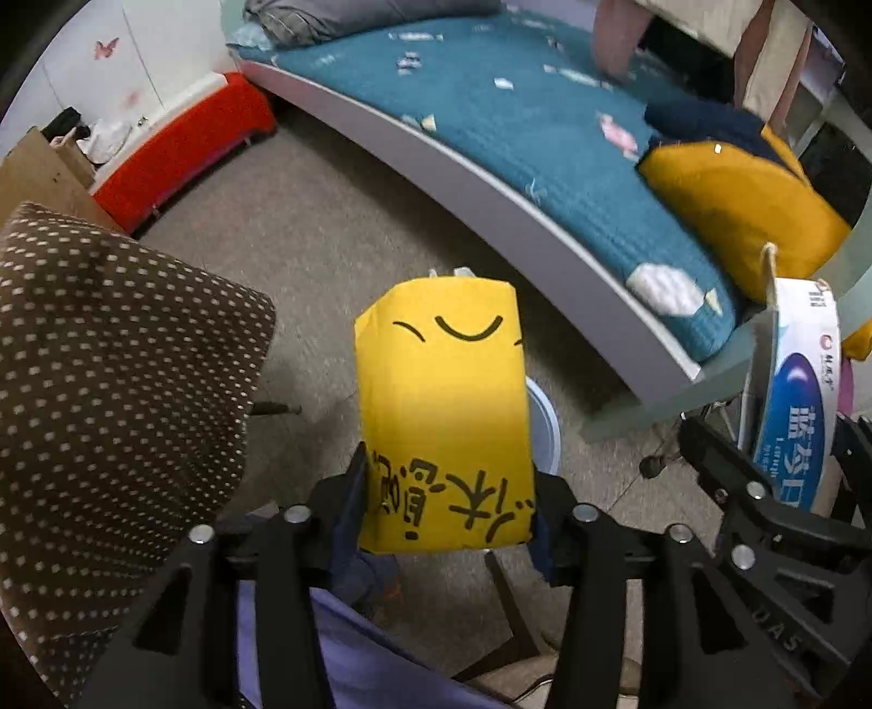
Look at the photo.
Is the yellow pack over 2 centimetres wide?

Yes.

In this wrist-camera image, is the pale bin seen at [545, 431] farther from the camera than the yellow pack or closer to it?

farther

